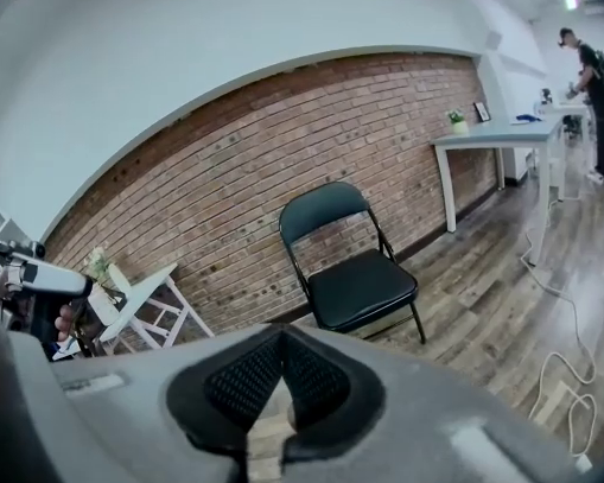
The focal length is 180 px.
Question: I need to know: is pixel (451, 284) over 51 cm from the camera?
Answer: Yes

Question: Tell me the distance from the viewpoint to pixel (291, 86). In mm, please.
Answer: Maybe 795 mm.

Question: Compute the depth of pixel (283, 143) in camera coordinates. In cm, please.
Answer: Maybe 88.5 cm.

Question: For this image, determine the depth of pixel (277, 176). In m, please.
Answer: Roughly 0.931 m.

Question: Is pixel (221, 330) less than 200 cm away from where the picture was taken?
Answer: Yes

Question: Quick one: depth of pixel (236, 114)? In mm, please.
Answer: Roughly 781 mm from the viewpoint.

